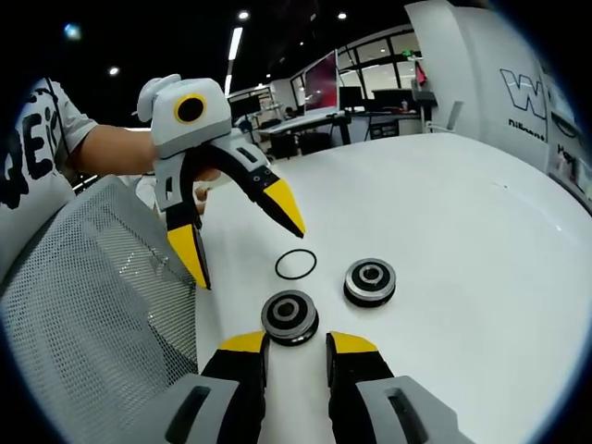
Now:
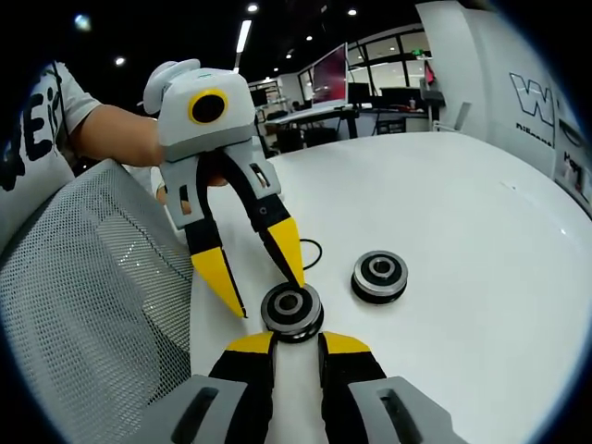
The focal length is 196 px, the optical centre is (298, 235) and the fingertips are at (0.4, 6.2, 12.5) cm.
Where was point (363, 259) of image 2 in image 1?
[354, 267]
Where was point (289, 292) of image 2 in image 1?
[287, 300]
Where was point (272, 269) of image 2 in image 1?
[269, 279]
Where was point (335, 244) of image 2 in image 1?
[328, 253]
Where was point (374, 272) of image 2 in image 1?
[364, 279]
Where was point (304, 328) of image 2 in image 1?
[301, 332]
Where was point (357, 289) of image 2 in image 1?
[349, 295]
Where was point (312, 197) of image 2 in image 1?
[306, 207]
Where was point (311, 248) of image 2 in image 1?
[306, 258]
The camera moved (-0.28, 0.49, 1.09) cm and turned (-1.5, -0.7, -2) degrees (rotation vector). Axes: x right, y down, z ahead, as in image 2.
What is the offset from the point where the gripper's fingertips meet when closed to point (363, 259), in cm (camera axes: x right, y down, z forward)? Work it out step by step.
Same point in image 1: (354, 267)
Lens distortion: small
Corrected for the turn = (354, 267) rotated by (1.5, 0.7, 2) degrees = (355, 264)
Disparity in x = 355 − 363 = -8 px, too small to triangulate
Depth ≈ 14.6 cm
Right of the camera ≈ 5.1 cm
Down from the camera ≈ 1.8 cm
From the fingertips = (right, down, depth) − fingertips = (5.1, 1.8, 14.6) − (0.4, 6.2, 12.5) = (4.7, -4.4, 2.1) cm
Is that point where the fingertips would close? no
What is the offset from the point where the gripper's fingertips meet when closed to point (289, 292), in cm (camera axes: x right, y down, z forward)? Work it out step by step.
Same point in image 1: (287, 300)
Lens distortion: small
Corrected for the turn = (287, 300) rotated by (1.5, 0.7, 2) degrees = (287, 294)
Disparity in x = 287 − 289 = -2 px, too small to triangulate
Depth ≈ 13.3 cm
Right of the camera = (x − centre x) × depth ÷ focal length = (289 − 298) × 13.3 ÷ 196 = -0.6 cm
Down from the camera = (y − centre y) × depth ÷ focal length = (292 − 235) × 13.3 ÷ 196 = 3.9 cm
From the fingertips = (right, down, depth) − fingertips = (-0.6, 3.9, 13.3) − (0.4, 6.2, 12.5) = (-1.0, -2.3, 0.8) cm
Is that point where the fingertips would close? no
